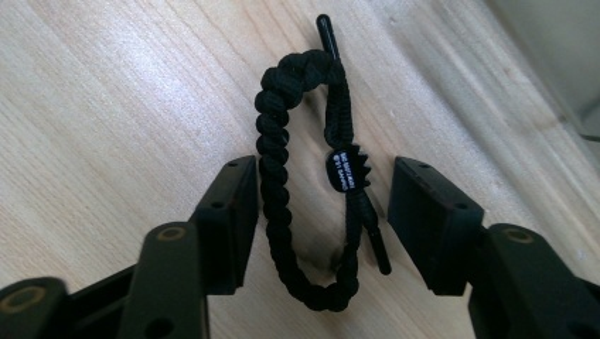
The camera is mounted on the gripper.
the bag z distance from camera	not in this picture
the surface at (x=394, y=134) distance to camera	0.10 m
